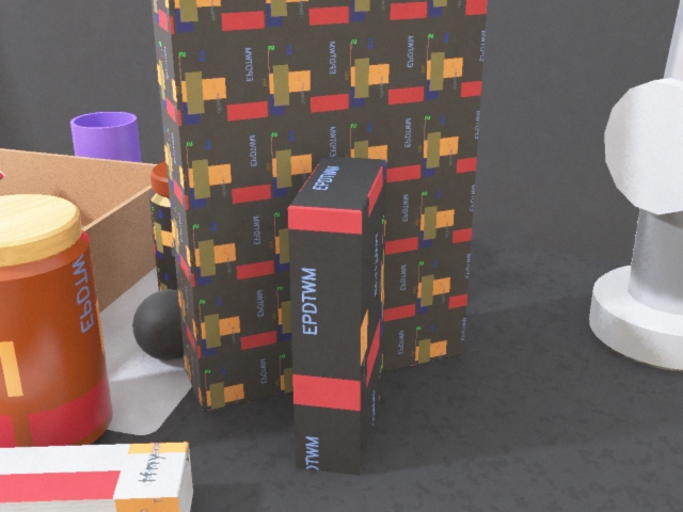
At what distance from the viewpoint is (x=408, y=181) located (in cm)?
54.7

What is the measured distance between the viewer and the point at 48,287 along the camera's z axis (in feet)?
1.51

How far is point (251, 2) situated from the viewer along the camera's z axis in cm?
46.4

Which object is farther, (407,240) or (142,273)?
(142,273)

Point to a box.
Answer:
(337, 310)

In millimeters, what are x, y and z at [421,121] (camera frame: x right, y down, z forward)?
(51, -86, 533)

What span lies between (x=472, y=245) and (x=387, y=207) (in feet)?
0.91

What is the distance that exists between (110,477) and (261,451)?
4.21 inches

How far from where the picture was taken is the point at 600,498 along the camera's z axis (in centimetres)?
47.8

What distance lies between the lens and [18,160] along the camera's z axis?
0.84 metres

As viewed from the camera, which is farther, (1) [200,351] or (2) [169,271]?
(2) [169,271]

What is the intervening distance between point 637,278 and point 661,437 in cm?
13.6

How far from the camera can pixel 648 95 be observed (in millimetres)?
559

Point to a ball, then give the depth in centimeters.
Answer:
(159,325), 58.6 centimeters

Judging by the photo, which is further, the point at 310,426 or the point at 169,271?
the point at 169,271

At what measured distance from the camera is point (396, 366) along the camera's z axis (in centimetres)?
60.3

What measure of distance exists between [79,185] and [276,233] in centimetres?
38.2

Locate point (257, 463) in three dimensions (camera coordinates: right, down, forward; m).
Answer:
(-0.051, 0.126, 0.508)

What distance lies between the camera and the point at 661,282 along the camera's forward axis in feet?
1.98
